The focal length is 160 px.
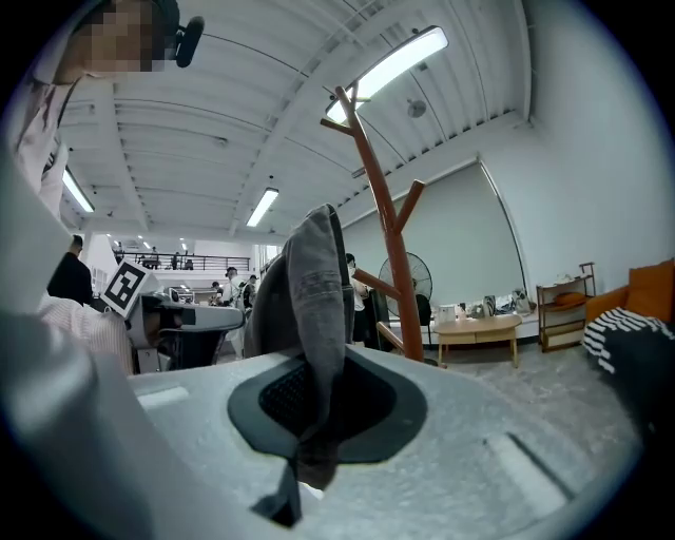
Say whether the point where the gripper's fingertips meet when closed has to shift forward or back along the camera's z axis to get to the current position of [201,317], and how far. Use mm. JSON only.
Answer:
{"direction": "forward", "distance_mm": 51}

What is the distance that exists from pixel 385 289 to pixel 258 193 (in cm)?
290.6

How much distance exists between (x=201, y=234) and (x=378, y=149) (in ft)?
12.694

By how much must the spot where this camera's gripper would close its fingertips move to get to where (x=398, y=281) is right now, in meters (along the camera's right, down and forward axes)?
(0.110, -0.032, 0.146)

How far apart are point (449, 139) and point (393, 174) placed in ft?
3.449

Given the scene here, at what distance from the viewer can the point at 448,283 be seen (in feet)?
6.811

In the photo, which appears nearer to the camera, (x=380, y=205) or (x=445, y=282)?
(x=380, y=205)

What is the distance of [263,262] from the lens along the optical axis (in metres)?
5.384

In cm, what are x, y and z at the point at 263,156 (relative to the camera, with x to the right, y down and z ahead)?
(-88.0, -135.5, 159.9)

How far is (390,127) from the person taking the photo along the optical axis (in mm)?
1525

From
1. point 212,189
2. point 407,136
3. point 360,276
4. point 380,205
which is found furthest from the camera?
point 212,189

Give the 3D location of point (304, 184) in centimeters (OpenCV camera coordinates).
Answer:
(-52.4, -140.1, 243.4)

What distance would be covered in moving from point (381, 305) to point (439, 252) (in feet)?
3.957

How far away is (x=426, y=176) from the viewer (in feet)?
6.738

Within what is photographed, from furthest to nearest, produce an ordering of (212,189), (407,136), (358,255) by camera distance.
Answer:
(358,255) > (212,189) > (407,136)

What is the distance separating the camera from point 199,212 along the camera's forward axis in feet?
8.113

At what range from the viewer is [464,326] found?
1.460m

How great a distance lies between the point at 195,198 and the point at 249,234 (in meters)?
1.626

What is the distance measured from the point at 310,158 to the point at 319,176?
16.06 inches

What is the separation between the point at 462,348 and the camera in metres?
1.661

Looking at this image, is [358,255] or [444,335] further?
[358,255]

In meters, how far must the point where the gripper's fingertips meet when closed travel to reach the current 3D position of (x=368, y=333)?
1.929

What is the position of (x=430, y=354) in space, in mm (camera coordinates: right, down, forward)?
(1288, 1174, 1826)

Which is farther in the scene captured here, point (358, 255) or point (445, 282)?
point (358, 255)

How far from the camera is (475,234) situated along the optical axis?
177.6 centimetres

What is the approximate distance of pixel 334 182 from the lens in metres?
2.533

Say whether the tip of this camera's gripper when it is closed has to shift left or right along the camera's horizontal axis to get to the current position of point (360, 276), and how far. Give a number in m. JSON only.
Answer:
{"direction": "right", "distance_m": 0.043}
